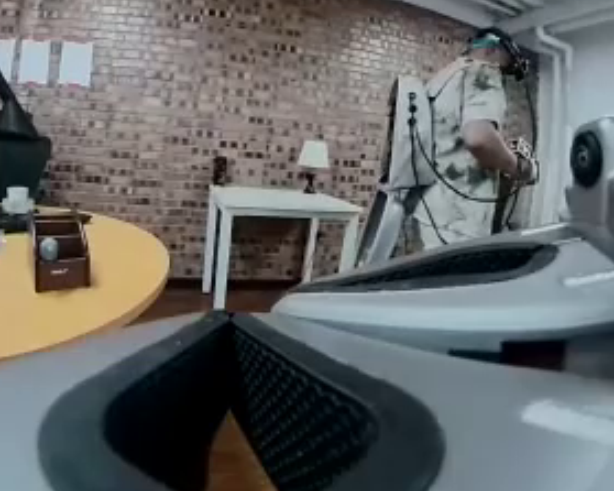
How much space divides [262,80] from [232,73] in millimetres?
229

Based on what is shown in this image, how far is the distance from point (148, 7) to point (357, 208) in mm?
1908

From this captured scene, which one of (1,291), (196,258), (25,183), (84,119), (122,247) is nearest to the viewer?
(1,291)

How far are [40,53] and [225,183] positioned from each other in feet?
5.169

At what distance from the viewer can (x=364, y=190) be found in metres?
2.700

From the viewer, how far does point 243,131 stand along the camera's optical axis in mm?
2162

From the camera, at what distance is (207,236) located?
222.6 centimetres

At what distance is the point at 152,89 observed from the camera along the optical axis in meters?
1.831

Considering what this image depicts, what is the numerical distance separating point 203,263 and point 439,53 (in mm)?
2719

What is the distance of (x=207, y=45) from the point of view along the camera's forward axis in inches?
74.19

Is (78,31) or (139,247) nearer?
(139,247)

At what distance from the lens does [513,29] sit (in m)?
2.809

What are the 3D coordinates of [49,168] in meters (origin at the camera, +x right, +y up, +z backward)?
(-1.667, 0.428, -1.714)

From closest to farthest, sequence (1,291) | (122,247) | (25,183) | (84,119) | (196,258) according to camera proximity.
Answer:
(1,291)
(122,247)
(25,183)
(84,119)
(196,258)

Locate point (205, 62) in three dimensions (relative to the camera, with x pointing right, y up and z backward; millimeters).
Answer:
(-651, 1215, -1916)

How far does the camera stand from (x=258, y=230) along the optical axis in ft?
7.907

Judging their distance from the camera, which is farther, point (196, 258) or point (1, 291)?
point (196, 258)

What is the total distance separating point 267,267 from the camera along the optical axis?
252.9 centimetres

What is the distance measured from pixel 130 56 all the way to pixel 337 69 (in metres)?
1.538

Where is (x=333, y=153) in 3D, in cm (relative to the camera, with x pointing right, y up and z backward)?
(21.6, 69.2, -249.5)

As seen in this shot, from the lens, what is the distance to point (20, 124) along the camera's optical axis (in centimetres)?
77.4

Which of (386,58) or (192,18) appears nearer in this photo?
(192,18)

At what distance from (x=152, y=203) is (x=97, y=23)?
1310 millimetres
